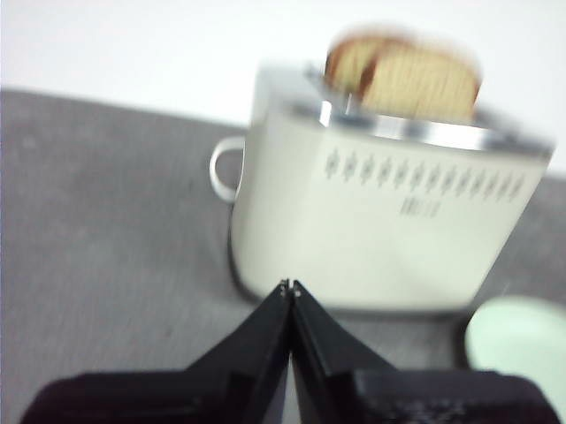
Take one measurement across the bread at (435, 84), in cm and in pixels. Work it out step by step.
Actual size: about 9.6 cm
Edge pixels: (362, 73), (478, 91)
Size in the image = sqrt((478 - 362)^2 + (91 - 73)^2) = 117 px
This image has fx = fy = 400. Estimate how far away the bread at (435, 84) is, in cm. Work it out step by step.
Depth = focal length * actual size / size in the image = 400 * 9.6 / 117 = 32.8 cm
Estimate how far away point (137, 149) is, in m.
0.604
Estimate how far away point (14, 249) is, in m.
0.367
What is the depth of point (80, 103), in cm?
72.2
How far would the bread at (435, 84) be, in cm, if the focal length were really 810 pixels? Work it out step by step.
Depth = focal length * actual size / size in the image = 810 * 9.6 / 117 = 66.5 cm
